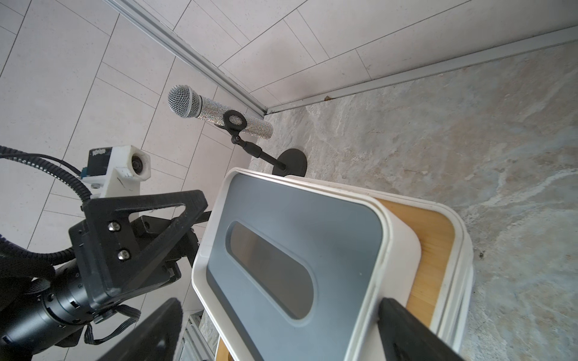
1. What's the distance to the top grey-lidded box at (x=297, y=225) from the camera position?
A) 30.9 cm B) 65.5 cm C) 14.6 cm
C
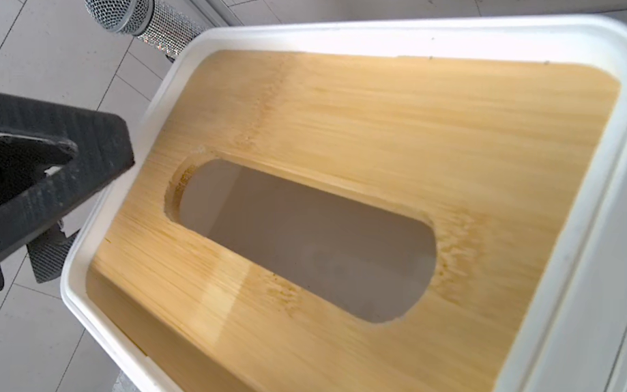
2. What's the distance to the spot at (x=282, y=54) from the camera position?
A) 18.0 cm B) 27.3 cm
A
